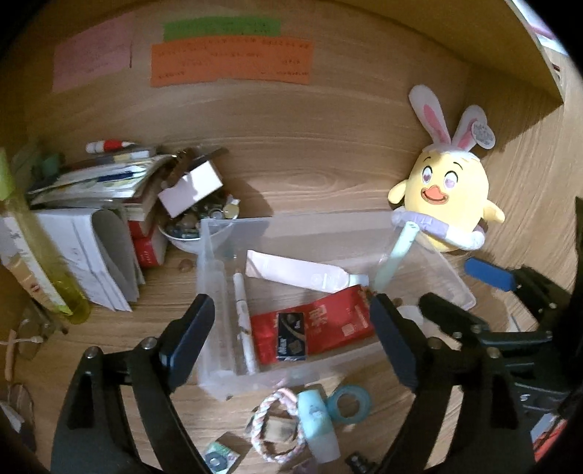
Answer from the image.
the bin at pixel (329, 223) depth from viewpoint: 261 mm.
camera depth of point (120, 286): 182 mm.
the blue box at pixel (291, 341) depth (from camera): 193 mm.
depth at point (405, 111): 298 mm.
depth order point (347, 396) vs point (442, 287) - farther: Point (442, 287).
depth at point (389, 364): 193 mm.
